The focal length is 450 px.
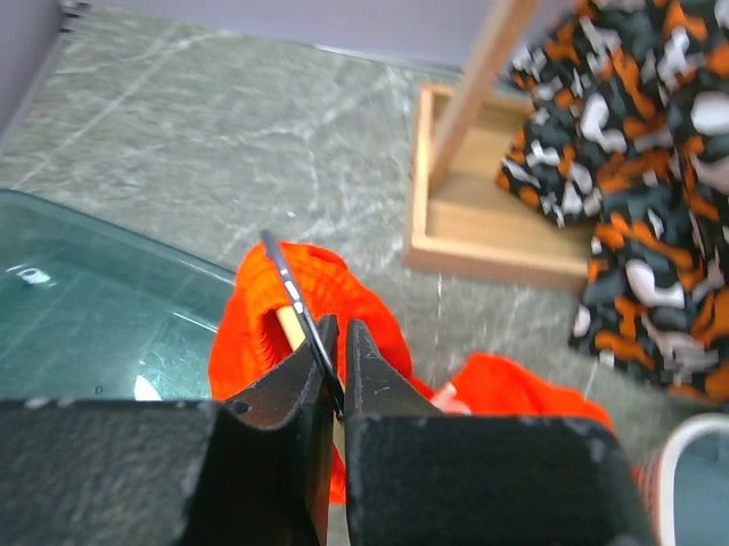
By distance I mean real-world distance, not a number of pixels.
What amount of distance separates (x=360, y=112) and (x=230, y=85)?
0.561ft

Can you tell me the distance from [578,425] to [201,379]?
435mm

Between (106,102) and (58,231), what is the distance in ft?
0.748

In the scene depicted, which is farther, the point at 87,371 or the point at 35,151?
the point at 35,151

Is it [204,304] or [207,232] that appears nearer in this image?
[204,304]

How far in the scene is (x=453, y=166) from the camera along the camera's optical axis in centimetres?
56.6

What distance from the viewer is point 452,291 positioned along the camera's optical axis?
50.2 centimetres

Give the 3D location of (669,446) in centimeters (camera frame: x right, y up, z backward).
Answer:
(26.2, -14.6, -37.7)

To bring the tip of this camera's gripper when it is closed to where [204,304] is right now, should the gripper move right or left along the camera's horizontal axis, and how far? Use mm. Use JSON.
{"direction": "left", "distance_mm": 155}

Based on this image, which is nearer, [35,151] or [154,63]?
[35,151]

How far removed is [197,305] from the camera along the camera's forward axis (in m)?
0.450

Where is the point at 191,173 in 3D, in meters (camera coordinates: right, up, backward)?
(-0.198, 0.118, -0.513)

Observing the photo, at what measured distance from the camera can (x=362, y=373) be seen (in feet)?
0.312

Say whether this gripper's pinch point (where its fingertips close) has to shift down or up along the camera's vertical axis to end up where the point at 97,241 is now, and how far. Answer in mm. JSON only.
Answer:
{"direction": "up", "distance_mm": 48}

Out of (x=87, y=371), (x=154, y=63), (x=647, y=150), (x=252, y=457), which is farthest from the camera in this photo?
(x=154, y=63)

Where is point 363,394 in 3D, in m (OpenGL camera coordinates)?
(0.000, -0.022, -0.084)

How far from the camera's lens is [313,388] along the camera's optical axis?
88 mm

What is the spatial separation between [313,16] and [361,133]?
18.0 cm

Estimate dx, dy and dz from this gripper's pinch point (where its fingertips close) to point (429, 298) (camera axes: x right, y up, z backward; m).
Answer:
(0.080, -0.008, -0.345)

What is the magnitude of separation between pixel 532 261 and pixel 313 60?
0.400 meters

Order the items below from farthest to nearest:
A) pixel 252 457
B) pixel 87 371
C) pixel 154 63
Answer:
pixel 154 63, pixel 87 371, pixel 252 457

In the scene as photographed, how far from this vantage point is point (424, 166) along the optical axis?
499 millimetres

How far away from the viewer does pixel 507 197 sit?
1.832ft

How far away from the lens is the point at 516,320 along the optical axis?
0.500m

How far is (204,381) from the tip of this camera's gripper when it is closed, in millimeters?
321

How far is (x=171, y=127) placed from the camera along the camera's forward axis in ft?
1.752

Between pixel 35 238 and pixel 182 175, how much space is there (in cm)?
16.0
